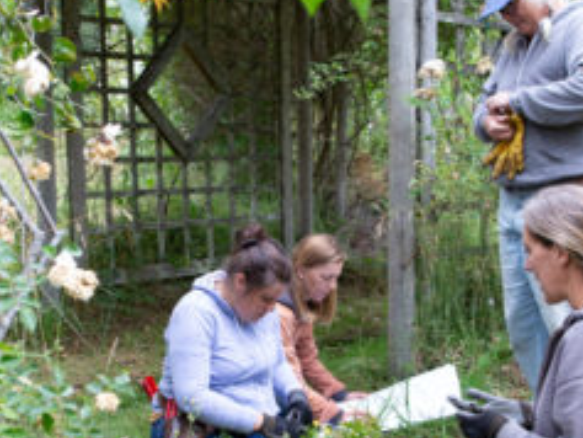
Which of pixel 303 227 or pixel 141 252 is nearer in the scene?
pixel 141 252

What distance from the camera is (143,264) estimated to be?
6673mm

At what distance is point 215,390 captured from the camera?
3257 mm

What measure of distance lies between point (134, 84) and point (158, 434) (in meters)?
3.81

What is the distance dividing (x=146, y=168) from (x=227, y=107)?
0.84 meters

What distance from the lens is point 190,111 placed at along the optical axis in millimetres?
7130

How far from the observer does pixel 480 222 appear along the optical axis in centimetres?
489

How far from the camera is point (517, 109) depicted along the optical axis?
3416mm

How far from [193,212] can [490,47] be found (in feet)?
8.13

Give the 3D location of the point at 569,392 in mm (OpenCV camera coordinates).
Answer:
(598, 376, 2182)

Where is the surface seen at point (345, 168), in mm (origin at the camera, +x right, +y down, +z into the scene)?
(442, -414, 8410)

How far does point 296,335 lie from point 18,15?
1962mm

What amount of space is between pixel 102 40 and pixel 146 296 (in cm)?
170

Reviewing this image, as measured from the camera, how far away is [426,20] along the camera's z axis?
505 centimetres

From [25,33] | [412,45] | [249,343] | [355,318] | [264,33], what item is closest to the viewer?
[25,33]

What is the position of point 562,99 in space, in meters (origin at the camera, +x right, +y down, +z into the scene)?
(0.86, -0.38, 3.29)

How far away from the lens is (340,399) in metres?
4.09

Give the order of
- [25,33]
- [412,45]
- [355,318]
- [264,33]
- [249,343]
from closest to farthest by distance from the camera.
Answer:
[25,33]
[249,343]
[412,45]
[355,318]
[264,33]

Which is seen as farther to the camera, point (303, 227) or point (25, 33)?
point (303, 227)

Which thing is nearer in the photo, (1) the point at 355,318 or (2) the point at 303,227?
(1) the point at 355,318

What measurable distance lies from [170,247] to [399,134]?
2.71 m

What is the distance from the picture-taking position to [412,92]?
15.6ft

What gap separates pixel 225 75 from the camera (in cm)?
729
